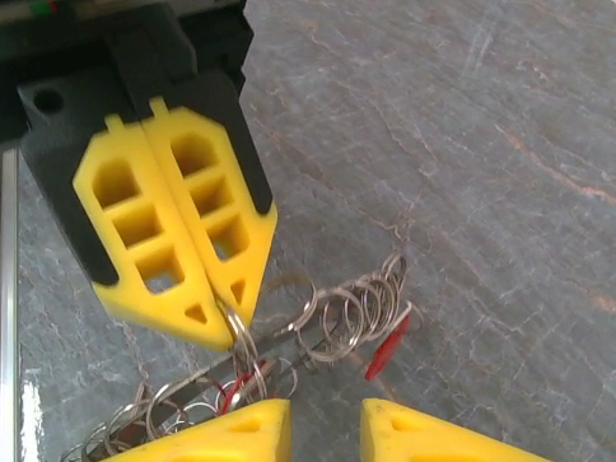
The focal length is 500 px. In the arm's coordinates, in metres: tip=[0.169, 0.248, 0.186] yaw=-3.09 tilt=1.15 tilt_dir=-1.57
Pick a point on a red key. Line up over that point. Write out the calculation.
Red key: pixel (386, 348)
Spot straight below the gripper: below the image
Gap right in the image ≈ 0.055 m
Gap up in the image ≈ 0.101 m
Image right, in the arm's axes = (cos(yaw), sin(yaw)) = (cos(-3.09), sin(-3.09)) = (-0.999, -0.052)
Image up, in the arm's axes = (-sin(yaw), cos(yaw)) = (0.052, -0.999)
Move = gap right × image right + gap up × image up = 0.055 × (-0.999, -0.052) + 0.101 × (0.052, -0.999) = (-0.050, -0.104) m
New position = tip + move = (0.169, 0.248) + (-0.050, -0.104) = (0.119, 0.144) m
Distance to move = √((-0.050)² + (-0.104)²) = 0.115 m
Lined up already (within 0.02 m)? 0.115 ≥ 0.02, so no
